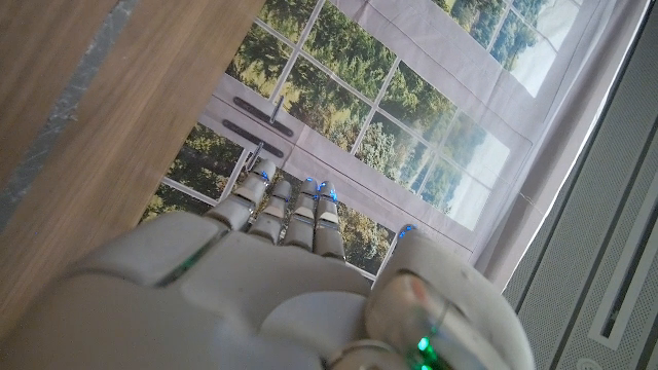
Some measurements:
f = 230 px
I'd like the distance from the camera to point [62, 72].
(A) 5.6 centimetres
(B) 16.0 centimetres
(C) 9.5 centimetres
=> (B)
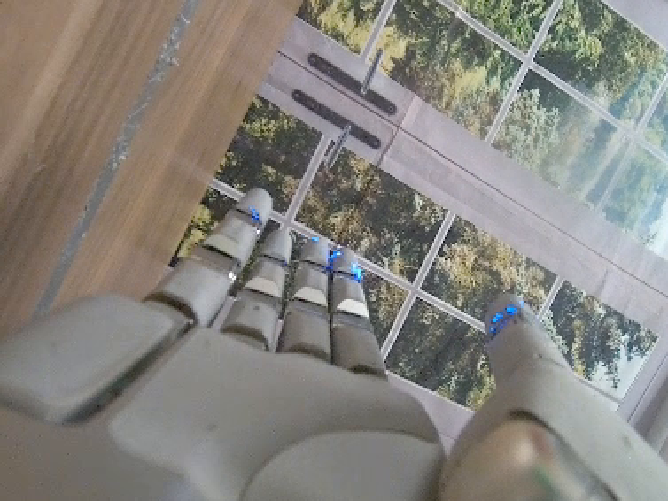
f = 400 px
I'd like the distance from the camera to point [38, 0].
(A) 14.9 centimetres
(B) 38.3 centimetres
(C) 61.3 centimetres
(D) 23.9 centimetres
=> (A)
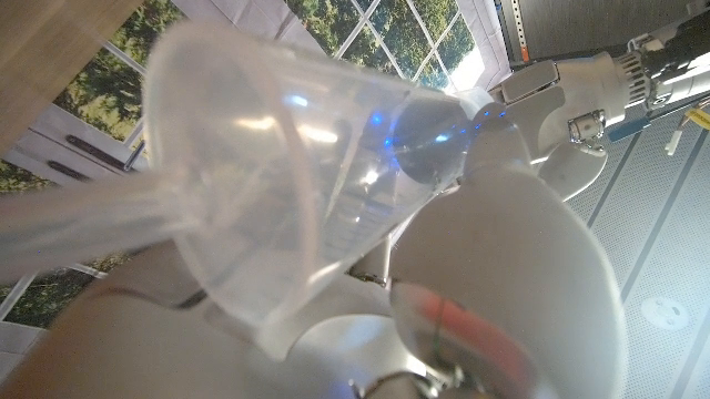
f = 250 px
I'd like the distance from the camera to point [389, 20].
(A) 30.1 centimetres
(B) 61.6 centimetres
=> (B)
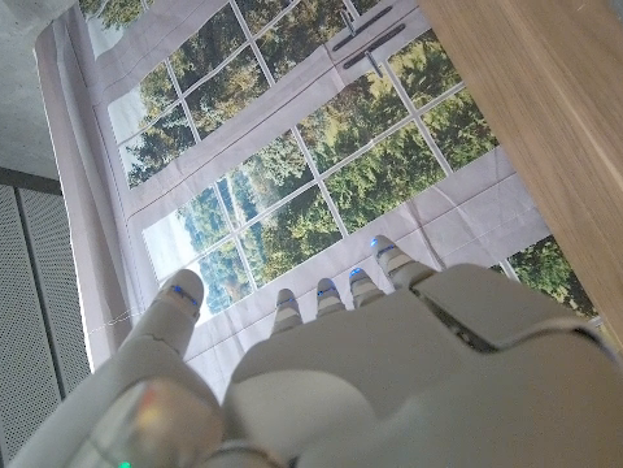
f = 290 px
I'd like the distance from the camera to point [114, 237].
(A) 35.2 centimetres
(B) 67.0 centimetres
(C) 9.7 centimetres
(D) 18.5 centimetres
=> (B)
